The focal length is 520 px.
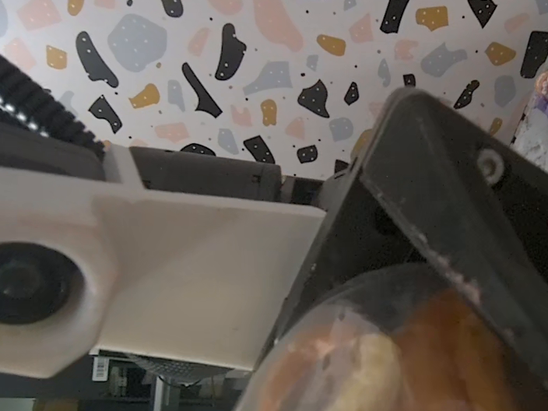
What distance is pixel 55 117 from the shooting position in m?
0.139

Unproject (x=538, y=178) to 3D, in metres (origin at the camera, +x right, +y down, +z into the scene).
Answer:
(0.057, -0.006, 0.105)

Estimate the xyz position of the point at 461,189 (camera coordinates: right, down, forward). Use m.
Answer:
(0.031, -0.003, 0.083)

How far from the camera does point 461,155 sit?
0.093 metres

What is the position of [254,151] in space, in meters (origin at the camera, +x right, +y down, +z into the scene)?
(-0.016, -0.061, 0.726)

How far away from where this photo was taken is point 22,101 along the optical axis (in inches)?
5.37

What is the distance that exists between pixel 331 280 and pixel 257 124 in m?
0.598

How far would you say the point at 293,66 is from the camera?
680 mm

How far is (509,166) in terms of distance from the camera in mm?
106

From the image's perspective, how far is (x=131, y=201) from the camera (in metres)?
0.129

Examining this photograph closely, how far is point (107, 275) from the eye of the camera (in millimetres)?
133

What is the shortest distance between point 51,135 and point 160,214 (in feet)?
0.088

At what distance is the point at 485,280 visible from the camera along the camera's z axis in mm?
69

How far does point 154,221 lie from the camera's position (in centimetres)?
13.4
